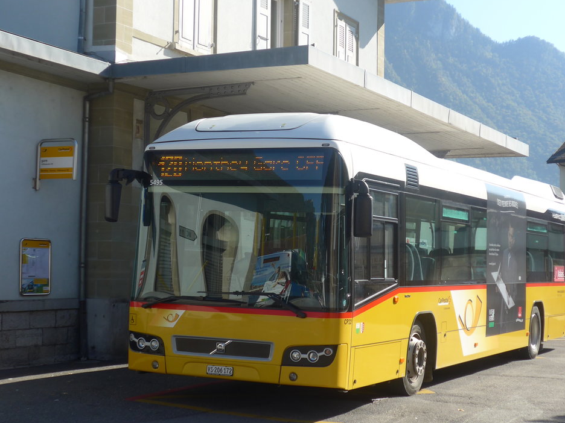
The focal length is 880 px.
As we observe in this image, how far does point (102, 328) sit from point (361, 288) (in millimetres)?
6078

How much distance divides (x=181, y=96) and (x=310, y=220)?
23.2 ft

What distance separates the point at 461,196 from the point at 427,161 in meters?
1.16

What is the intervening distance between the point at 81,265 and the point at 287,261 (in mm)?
6154

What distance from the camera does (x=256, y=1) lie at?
1771cm

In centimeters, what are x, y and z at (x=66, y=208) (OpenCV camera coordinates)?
(-333, -4, 1354)

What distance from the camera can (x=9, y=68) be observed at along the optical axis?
1250cm

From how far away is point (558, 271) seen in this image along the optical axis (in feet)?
53.4

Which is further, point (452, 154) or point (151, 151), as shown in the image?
point (452, 154)

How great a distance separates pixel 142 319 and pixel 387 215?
9.20ft

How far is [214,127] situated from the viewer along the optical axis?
921 cm

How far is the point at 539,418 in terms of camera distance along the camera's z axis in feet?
29.0

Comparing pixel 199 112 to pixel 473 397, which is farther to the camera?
pixel 199 112

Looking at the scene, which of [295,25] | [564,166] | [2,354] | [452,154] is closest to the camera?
[2,354]

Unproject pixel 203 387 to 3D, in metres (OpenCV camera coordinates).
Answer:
(-0.98, 2.18, 10.89)

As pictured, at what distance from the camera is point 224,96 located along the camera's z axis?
14249 mm

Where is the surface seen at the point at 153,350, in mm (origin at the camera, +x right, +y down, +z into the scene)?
(-1309, 1407, 8891)

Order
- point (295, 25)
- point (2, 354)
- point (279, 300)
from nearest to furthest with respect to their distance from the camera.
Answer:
point (279, 300) < point (2, 354) < point (295, 25)

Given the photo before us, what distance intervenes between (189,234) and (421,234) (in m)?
2.93

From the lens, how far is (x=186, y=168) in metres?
9.02

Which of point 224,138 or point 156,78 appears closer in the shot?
point 224,138

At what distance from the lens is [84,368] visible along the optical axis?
12463 millimetres

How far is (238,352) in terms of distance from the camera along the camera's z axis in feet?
27.9
